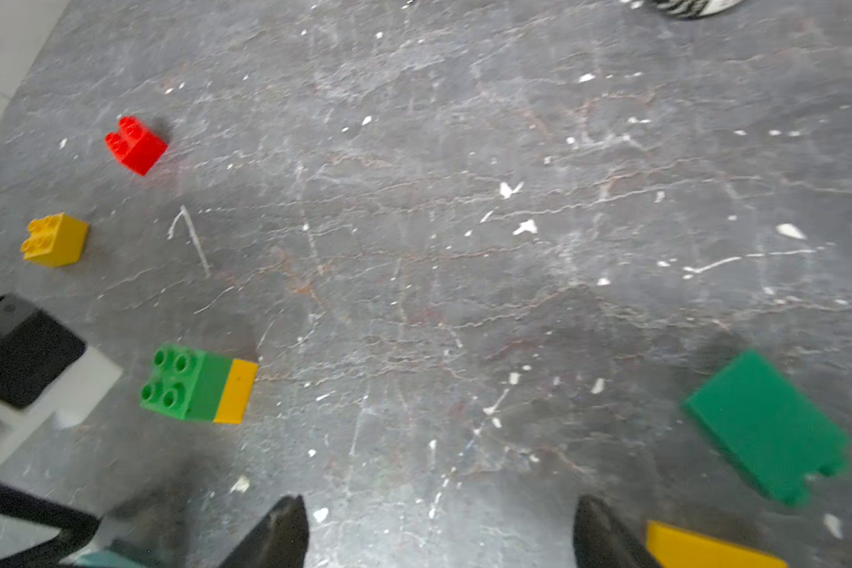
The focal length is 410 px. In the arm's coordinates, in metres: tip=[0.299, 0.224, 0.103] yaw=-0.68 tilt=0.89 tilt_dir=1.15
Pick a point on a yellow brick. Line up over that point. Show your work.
Yellow brick: pixel (52, 246)
Where the gripper would land: (510, 490)
Offset right in the picture ≈ -0.332 m
Offset up in the picture ≈ 0.148 m
Picture right, in the arm's axes = (cos(yaw), sin(yaw)) = (cos(-0.68), sin(-0.68)) = (0.778, -0.629)
Picture up, in the arm's axes = (-sin(yaw), cos(yaw)) = (0.629, 0.778)
Move = offset right × picture right + offset up × picture up = -0.332 × (0.778, -0.629) + 0.148 × (0.629, 0.778) = (-0.165, 0.324) m
Target = tip + move = (0.299, 0.224) + (-0.165, 0.324) = (0.134, 0.548) m
Length of the move = √((-0.165)² + 0.324²) = 0.364 m
Lined up already (within 0.02 m)? 0.364 ≥ 0.02, so no
